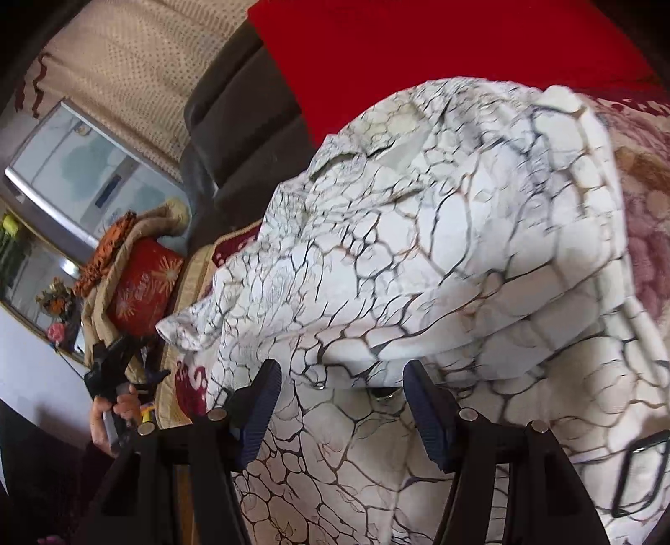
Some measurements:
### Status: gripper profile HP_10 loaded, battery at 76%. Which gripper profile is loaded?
HP_10

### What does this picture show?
A gripper's two dark fingers face a heap of white fabric with a dark, crackle-like line pattern in a furnished room.

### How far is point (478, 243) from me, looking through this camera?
It's about 135 mm away.

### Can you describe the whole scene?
White fabric with a web of dark lines is bunched up in front of two black gripper fingers, with more of the same pattern spread beneath it. Behind it are a bright red surface, a dark padded piece of furniture and a patterned textile. On the left, a hand holds another black device near a red cushion, and a beige curtain hangs above.

